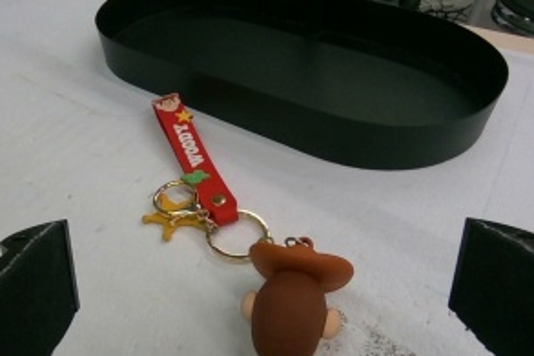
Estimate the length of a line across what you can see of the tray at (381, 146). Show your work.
True size ≈ 27.5 cm
Edges: (95, 25), (490, 113)
Size in the image = sqrt((490 - 95)^2 + (113 - 25)^2) = 405 px
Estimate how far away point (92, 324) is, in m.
0.162
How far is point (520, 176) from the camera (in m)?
0.211
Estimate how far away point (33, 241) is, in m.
0.076
